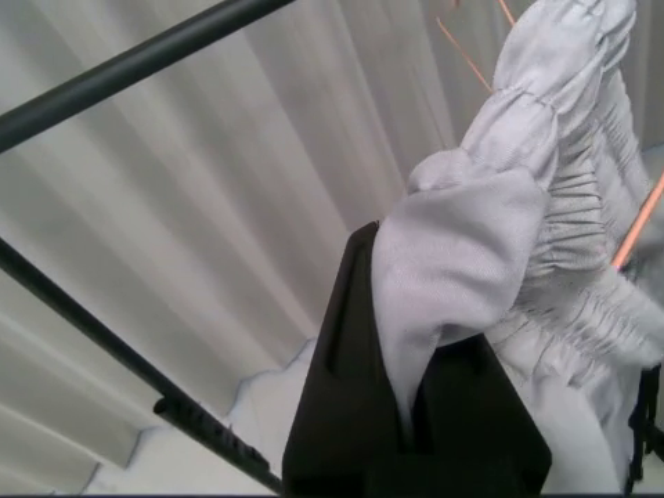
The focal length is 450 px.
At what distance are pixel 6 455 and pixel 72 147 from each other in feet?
3.159

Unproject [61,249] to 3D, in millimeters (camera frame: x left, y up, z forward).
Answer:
(616, -2, 1041)

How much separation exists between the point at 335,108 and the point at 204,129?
1.034 feet

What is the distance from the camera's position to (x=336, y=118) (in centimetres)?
111.4

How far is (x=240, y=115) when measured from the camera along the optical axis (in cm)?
103.9

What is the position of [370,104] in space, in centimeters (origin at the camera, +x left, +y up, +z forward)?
(-9.4, 35.2, 109.2)

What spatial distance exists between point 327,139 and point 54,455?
1260 mm

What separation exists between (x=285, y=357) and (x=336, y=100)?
84.3cm

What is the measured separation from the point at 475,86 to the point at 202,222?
80.3 centimetres

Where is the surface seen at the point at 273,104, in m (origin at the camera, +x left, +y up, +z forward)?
(0.133, 0.331, 1.035)

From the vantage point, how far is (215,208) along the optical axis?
112.9cm

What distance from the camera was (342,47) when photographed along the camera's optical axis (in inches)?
39.54

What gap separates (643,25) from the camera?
1.220 metres

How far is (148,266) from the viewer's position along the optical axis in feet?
3.847

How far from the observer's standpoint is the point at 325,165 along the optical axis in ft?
3.802

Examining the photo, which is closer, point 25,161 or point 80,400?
point 25,161

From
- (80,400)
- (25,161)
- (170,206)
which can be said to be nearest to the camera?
(25,161)

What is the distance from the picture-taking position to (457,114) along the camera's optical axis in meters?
1.202

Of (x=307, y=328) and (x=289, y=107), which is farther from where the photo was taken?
(x=307, y=328)

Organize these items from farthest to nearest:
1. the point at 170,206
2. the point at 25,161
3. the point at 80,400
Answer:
1. the point at 80,400
2. the point at 170,206
3. the point at 25,161

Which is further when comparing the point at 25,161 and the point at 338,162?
the point at 338,162

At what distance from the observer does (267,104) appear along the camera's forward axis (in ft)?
3.391

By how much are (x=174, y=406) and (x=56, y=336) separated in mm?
730
